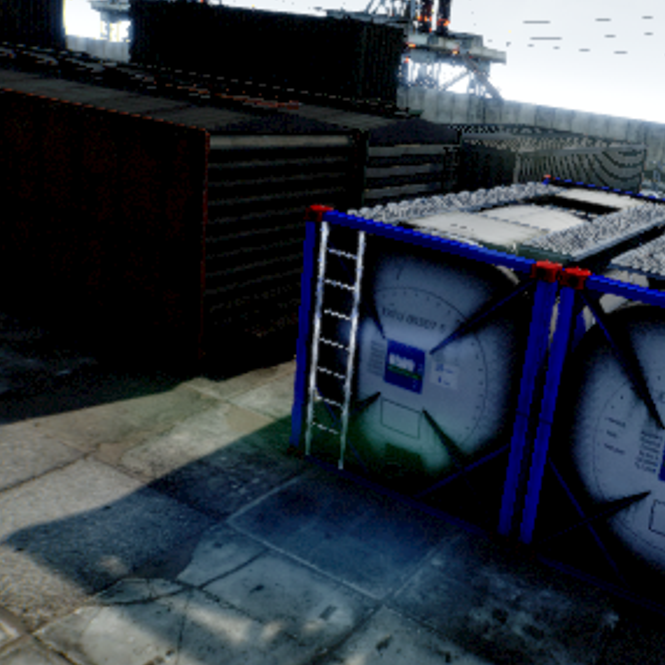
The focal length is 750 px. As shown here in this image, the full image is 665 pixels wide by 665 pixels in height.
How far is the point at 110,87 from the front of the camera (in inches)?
496

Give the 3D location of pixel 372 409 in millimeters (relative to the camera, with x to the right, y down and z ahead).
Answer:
(503, 839, 8455)

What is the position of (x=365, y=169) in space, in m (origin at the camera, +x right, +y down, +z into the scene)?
(0.62, -2.79, 12.64)

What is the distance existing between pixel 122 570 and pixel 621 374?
15.9ft

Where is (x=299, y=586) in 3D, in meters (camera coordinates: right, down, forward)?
(-0.23, 2.29, 7.11)

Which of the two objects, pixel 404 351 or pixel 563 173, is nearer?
pixel 404 351

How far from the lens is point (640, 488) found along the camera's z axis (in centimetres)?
661

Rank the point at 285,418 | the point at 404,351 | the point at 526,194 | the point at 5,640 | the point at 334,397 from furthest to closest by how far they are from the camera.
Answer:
the point at 526,194 → the point at 285,418 → the point at 334,397 → the point at 404,351 → the point at 5,640

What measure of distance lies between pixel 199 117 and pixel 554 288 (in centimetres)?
597

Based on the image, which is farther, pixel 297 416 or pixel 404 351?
pixel 297 416

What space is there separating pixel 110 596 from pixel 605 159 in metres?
20.8

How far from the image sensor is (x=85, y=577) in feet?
23.7

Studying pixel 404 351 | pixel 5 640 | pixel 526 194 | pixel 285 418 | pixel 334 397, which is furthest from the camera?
pixel 526 194

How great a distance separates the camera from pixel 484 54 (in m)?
61.0

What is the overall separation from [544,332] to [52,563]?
4907 mm

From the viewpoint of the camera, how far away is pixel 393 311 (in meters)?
7.96

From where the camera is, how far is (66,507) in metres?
8.21

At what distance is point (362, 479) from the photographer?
8729mm

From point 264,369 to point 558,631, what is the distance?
6297mm

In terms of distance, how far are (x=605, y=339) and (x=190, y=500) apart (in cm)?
463

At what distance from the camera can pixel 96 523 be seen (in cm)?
796

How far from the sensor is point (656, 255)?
7.78m

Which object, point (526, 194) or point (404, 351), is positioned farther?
point (526, 194)
